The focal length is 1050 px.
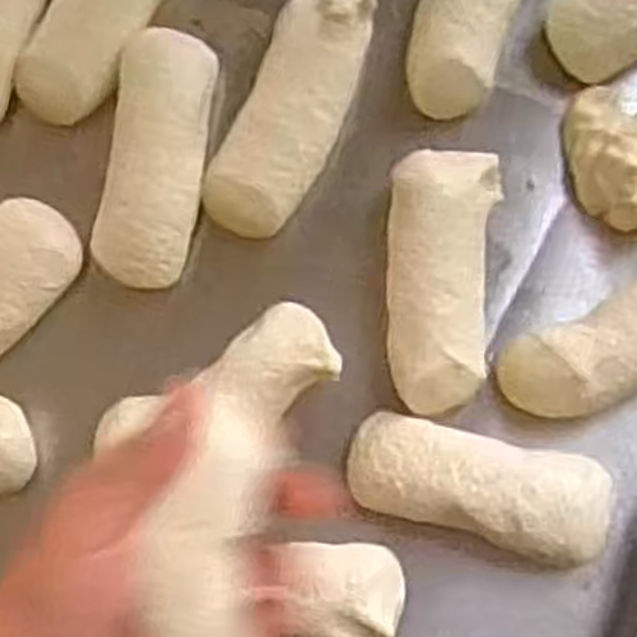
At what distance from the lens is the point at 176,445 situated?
327 millimetres

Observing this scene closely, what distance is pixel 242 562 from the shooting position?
33.3cm

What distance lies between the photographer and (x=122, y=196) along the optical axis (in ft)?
1.49

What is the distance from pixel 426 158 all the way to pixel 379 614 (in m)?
0.19

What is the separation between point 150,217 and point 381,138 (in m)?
0.12

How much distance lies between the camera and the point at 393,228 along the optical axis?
1.467 ft

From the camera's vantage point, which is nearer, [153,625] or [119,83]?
[153,625]

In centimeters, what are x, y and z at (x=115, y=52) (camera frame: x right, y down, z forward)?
(-8.8, -11.5, 45.5)

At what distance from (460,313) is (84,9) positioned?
0.21 m

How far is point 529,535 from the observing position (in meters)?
0.42

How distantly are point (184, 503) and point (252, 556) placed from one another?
3.0 centimetres

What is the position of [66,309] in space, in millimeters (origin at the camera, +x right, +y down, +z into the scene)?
(-122, -4, 502)

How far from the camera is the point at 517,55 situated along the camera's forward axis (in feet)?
1.54

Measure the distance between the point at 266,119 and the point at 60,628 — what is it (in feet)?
0.77

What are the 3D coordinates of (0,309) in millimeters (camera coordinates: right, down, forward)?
(-135, -4, 439)

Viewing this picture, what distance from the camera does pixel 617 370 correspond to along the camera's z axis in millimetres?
426

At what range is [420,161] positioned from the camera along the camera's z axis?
44.1 cm

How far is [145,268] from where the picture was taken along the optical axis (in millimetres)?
454

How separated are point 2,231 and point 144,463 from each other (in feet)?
0.53

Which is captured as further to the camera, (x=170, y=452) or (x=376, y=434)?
(x=376, y=434)

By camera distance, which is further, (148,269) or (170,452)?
(148,269)
